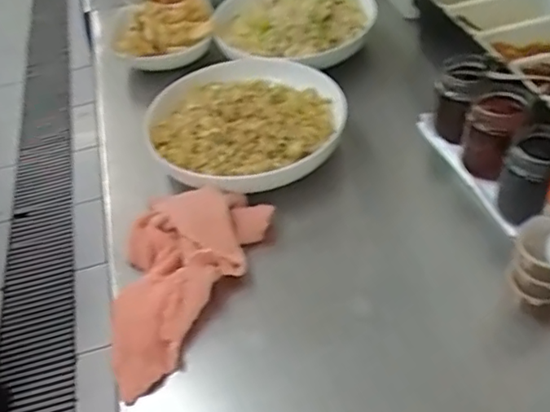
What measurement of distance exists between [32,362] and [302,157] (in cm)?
141.0

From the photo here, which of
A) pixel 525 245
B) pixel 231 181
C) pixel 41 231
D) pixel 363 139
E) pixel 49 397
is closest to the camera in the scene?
pixel 525 245

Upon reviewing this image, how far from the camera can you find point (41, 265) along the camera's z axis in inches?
80.14

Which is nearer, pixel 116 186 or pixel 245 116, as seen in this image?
pixel 245 116

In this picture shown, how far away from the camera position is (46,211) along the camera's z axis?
2130 millimetres

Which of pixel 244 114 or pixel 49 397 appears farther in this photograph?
pixel 49 397

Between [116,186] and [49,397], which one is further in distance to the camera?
[49,397]

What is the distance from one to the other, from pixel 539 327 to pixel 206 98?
0.41 m

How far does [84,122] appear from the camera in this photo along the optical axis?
8.524 ft

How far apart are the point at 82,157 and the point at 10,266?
1.721 ft

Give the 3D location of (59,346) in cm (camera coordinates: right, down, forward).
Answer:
(-62.0, 40.3, 171.0)

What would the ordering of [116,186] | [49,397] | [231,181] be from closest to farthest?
[231,181]
[116,186]
[49,397]

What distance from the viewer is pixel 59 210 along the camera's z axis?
2.11 m

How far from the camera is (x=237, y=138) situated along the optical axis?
0.64 metres

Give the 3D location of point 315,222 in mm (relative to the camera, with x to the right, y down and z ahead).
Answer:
(46, 19, 671)

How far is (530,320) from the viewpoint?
0.53 m

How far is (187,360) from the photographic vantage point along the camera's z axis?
1.674 feet

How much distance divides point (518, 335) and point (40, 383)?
1.43 m

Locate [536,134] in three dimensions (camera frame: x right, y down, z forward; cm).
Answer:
(24.7, -6.7, 55.8)

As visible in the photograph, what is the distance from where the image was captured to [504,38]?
27.13 inches

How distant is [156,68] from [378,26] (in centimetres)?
31.0

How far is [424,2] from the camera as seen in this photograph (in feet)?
2.60

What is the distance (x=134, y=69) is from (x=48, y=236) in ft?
4.70
